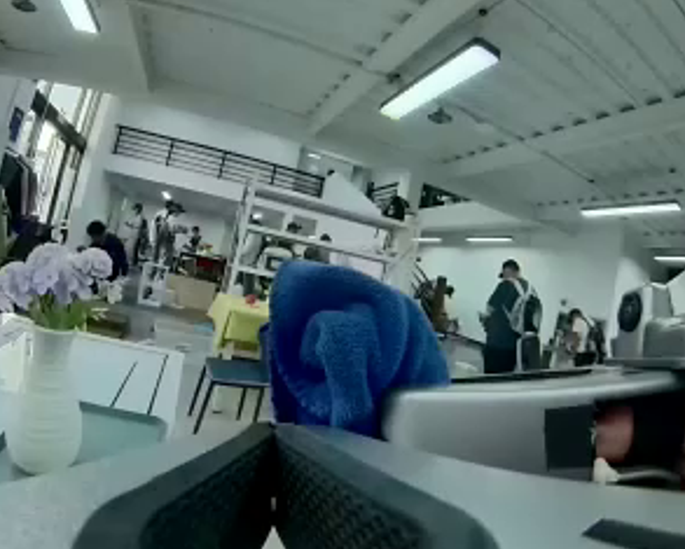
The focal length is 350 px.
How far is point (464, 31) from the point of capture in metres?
2.136

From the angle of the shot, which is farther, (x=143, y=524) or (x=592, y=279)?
(x=592, y=279)

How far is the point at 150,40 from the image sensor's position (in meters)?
2.499

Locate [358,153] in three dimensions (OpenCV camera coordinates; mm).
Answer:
(223, -1449, 4120)

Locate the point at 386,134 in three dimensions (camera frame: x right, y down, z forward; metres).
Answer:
(0.552, -1.621, 3.979)

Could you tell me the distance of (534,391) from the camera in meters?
0.106

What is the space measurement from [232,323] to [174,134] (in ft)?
8.575

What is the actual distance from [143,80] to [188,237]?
1.816m

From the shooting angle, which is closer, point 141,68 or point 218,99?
point 141,68

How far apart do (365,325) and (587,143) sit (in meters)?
3.907

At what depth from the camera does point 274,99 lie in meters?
3.530

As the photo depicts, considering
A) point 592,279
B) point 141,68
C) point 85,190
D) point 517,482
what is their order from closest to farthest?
point 517,482 → point 141,68 → point 85,190 → point 592,279

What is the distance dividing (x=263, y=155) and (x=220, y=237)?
1096 mm

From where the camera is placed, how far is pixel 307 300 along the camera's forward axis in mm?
140

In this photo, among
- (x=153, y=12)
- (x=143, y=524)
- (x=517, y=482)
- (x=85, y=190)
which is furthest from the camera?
(x=85, y=190)

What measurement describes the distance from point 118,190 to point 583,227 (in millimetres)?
6230

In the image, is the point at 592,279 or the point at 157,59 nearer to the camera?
the point at 157,59

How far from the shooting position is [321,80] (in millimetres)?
3075

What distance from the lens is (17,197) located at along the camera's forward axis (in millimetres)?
2945

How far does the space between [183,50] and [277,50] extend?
910 millimetres

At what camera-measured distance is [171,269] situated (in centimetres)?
371.7

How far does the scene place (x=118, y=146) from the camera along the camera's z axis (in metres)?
3.407

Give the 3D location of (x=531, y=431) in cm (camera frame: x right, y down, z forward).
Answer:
(6.0, 4.8, 10.3)
